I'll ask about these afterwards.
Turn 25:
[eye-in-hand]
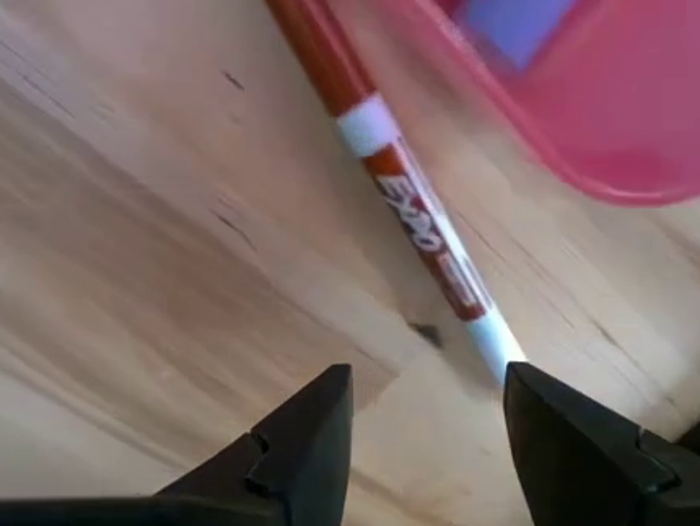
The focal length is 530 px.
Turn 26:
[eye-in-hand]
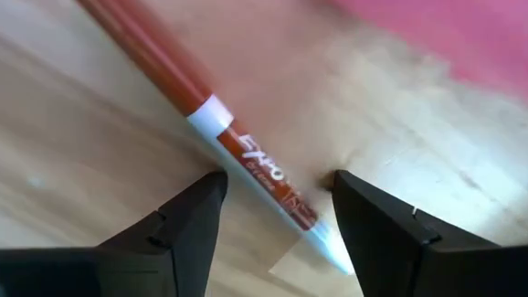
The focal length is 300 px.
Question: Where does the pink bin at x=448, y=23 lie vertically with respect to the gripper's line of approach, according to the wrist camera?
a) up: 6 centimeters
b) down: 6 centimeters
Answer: a

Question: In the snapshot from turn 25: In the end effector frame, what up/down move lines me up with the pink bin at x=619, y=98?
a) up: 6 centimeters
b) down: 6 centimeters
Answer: a

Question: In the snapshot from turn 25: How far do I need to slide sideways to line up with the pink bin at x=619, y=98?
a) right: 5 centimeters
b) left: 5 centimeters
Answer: a

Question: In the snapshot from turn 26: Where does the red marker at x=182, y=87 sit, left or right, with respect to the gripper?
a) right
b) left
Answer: b

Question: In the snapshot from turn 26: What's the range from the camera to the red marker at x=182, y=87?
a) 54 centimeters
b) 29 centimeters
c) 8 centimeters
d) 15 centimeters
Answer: c

